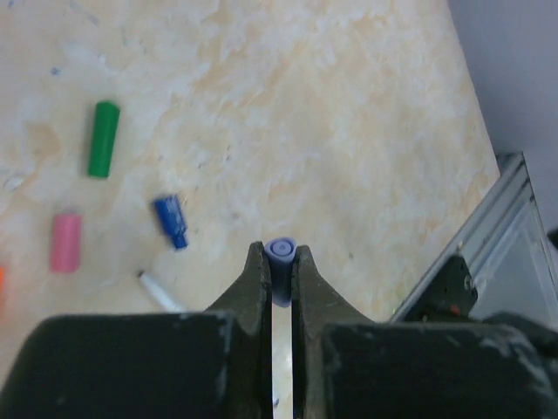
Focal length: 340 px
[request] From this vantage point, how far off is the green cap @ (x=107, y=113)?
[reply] 18.5 centimetres
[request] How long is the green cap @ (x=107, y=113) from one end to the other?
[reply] 4.2 centimetres
